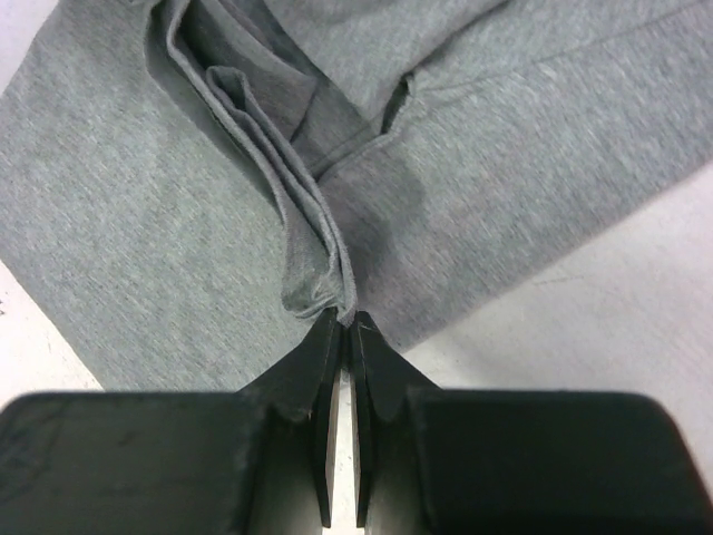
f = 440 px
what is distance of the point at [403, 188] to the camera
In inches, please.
Roughly 7.1 inches

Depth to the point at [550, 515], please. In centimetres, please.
Roughly 2.8 centimetres

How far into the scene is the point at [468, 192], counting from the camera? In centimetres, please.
Roughly 16.9 centimetres

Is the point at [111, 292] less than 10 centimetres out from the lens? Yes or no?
No

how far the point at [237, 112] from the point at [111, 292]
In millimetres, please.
Roughly 105 millimetres

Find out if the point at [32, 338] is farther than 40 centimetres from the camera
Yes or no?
No

